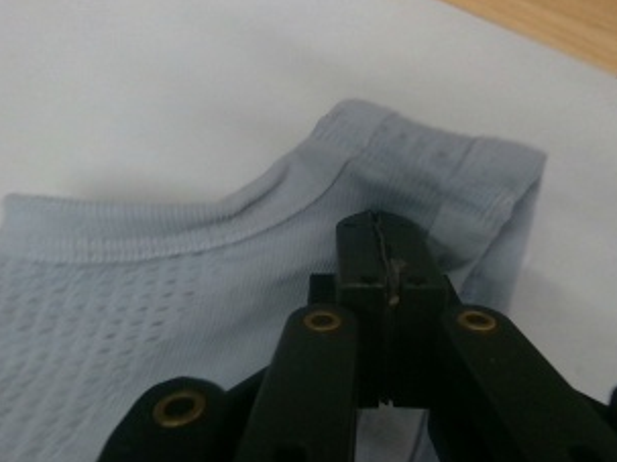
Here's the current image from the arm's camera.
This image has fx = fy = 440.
The range from the camera to the garment @ x=151, y=279 is 110 mm.
The spot at x=273, y=98 appears at a camera distance of 142 mm.
A straight line from the spot at x=121, y=163 to the garment @ x=151, y=279 would be 46 mm long.
The spot at x=21, y=39 and the spot at x=355, y=159 sit about 126 mm from each other.
Between the spot at x=21, y=39 and the spot at x=198, y=249, the one that comes first in depth is the spot at x=198, y=249.
